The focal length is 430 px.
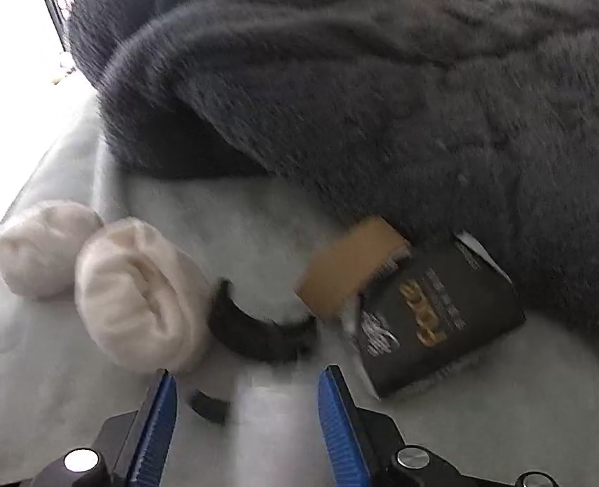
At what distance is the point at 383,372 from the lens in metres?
0.167

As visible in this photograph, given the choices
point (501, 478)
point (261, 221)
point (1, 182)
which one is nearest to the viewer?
point (501, 478)

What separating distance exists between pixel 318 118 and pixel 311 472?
0.523ft

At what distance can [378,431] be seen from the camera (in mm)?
89

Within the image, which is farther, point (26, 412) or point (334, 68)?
point (334, 68)

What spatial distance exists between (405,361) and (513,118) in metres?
0.133

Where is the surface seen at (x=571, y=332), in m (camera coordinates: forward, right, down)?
(0.188, 0.143, 0.044)

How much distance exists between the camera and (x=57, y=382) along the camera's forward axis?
17.6 centimetres

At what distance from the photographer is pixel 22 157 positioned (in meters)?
1.294

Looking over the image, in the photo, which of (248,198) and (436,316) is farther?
(248,198)

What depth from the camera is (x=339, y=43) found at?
0.713ft

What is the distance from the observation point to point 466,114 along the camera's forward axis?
204mm

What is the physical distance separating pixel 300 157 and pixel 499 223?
0.103 metres

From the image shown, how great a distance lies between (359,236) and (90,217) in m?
0.150

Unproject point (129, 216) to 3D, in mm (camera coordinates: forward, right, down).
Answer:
(266, -111, -19)

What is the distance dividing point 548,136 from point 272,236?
16.5 centimetres

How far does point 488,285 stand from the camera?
171 millimetres

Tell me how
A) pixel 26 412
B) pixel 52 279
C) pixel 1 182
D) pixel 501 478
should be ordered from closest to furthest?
pixel 501 478 → pixel 26 412 → pixel 52 279 → pixel 1 182

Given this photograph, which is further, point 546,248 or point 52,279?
point 52,279

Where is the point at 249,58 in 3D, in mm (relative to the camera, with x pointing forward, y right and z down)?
(209, -24, -97)

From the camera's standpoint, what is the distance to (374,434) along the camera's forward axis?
0.088 m

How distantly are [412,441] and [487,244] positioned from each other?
0.095 metres

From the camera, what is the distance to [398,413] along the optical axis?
167 millimetres
